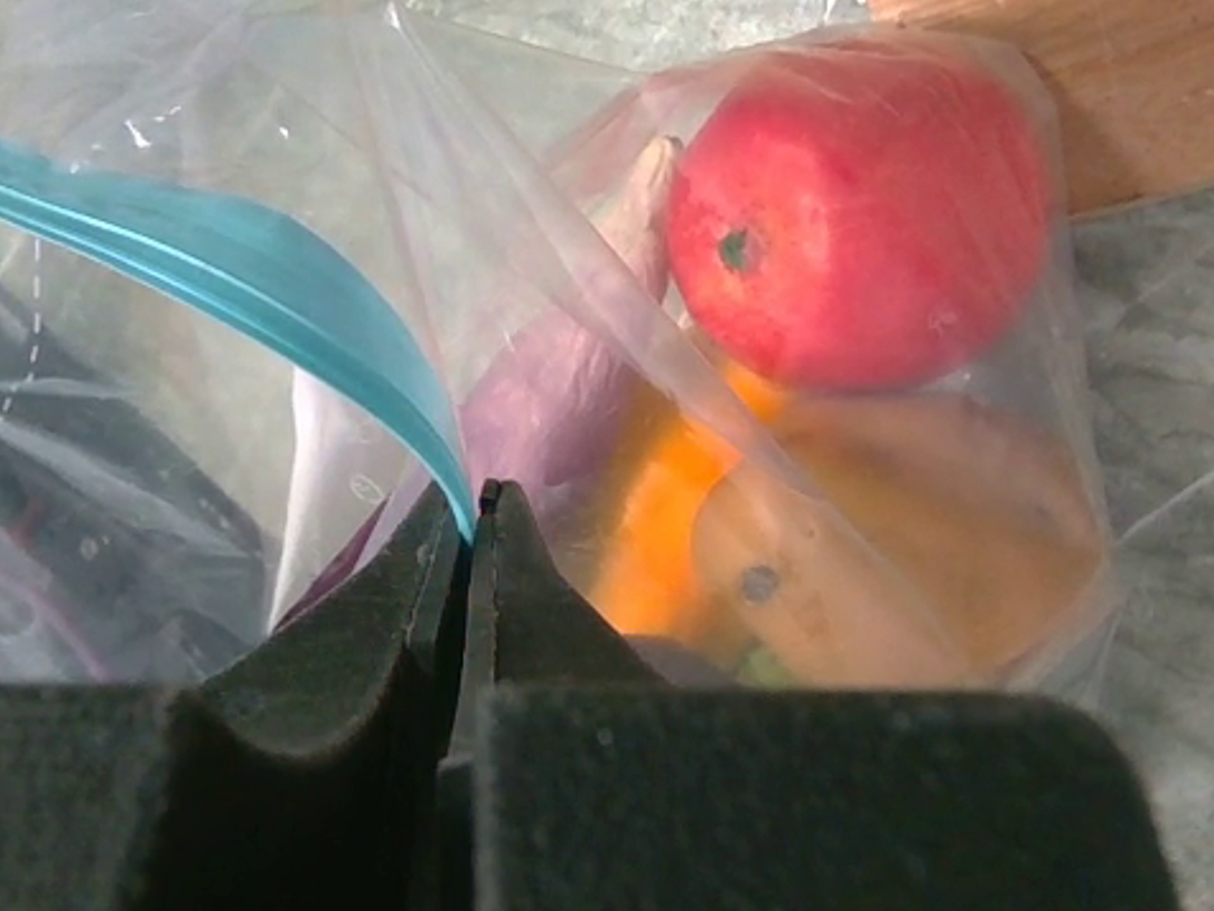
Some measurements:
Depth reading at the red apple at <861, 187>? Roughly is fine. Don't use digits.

Two hundred twelve millimetres

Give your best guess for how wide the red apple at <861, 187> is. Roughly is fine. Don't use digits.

Eighty-one millimetres

